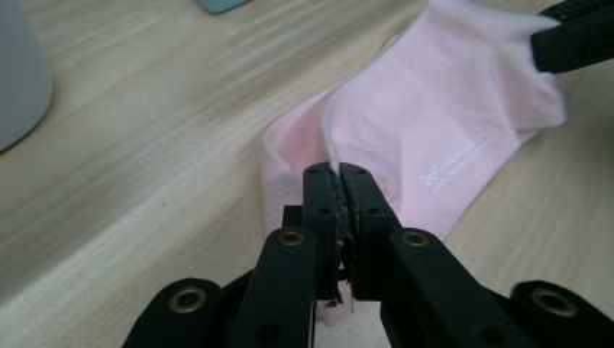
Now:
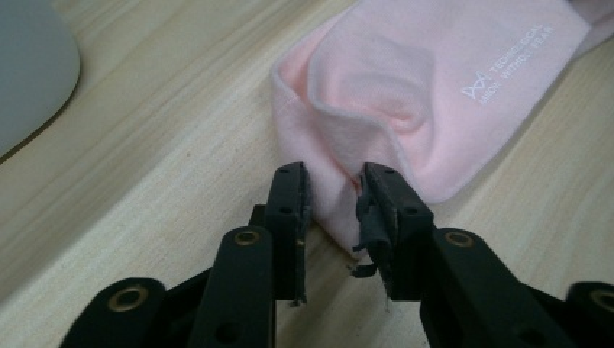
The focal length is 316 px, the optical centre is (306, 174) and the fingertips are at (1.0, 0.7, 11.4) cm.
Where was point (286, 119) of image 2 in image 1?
[275, 187]
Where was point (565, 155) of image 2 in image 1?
[487, 235]
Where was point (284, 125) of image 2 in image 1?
[274, 193]
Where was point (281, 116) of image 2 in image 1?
[271, 184]
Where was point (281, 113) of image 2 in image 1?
[271, 181]
